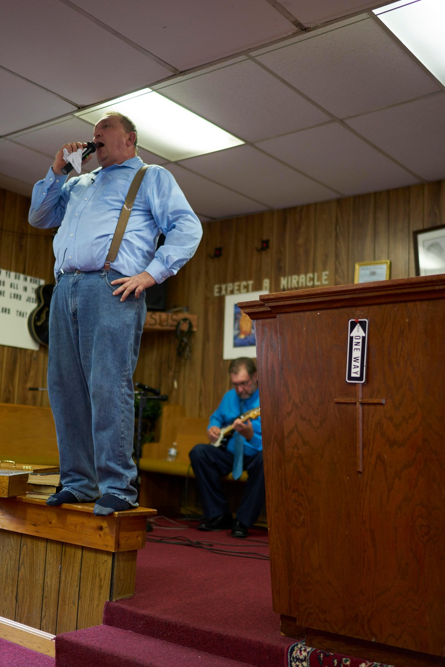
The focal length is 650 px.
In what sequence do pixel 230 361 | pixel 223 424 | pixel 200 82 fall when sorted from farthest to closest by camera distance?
pixel 230 361 > pixel 223 424 > pixel 200 82

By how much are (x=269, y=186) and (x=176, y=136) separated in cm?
100

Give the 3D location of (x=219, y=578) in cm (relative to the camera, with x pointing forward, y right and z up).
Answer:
(251, -1, -95)

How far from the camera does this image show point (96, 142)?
2.47 metres

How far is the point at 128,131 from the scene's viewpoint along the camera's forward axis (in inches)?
98.2

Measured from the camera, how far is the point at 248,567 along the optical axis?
2767mm

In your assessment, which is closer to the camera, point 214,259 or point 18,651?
point 18,651

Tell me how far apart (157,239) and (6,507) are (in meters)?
1.26

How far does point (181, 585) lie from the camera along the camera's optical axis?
93.6 inches

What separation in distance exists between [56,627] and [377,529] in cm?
138

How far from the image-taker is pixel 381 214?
16.5 ft

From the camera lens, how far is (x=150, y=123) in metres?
4.24

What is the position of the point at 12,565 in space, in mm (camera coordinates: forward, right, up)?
(2590, -844, -934)

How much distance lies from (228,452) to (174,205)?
2.32m

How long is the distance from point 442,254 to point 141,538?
10.6 feet

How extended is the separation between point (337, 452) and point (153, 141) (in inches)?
132

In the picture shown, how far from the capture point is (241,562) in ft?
9.47

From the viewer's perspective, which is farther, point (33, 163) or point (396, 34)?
point (33, 163)

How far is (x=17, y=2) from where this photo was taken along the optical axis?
301 centimetres

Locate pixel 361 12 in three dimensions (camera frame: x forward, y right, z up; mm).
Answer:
(2966, 631, 1454)

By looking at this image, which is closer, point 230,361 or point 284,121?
point 284,121

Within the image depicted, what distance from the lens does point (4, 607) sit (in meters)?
2.57

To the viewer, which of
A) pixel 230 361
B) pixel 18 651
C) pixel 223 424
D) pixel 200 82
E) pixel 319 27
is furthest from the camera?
pixel 230 361
